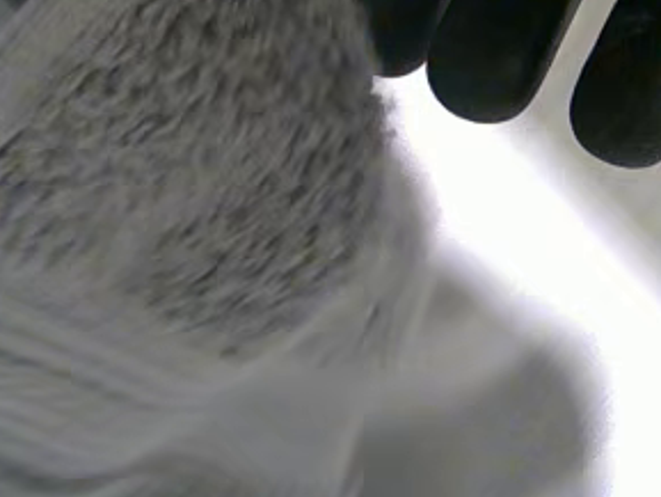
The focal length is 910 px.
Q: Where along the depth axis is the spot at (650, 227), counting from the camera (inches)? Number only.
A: 24.2
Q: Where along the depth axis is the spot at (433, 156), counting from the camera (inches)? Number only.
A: 24.3
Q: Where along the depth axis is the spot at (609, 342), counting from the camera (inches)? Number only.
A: 22.6
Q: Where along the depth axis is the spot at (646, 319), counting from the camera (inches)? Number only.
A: 24.4
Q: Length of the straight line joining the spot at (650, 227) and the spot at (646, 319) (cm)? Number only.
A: 6.3
